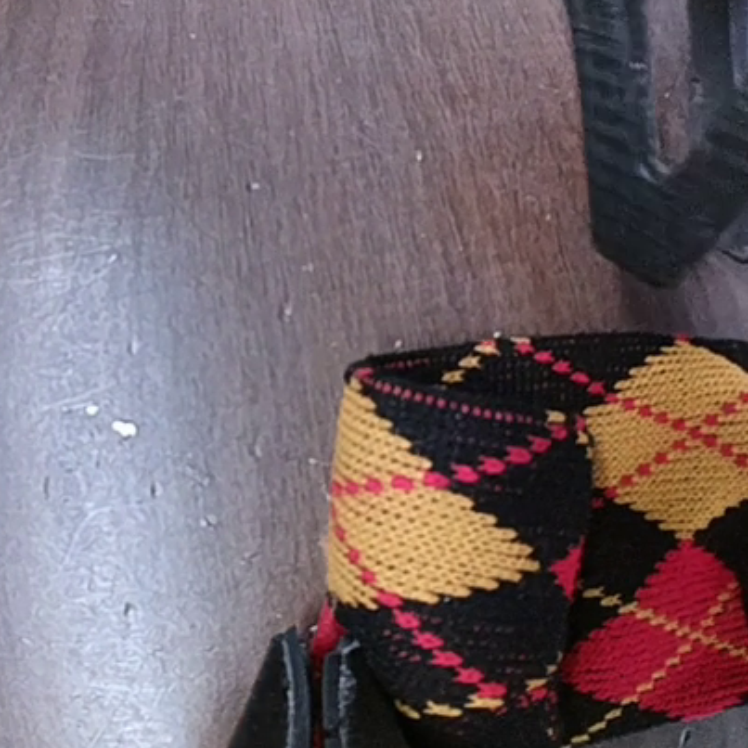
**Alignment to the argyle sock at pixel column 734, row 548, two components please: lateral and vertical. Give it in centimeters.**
right by 7.3 cm and up by 1.5 cm

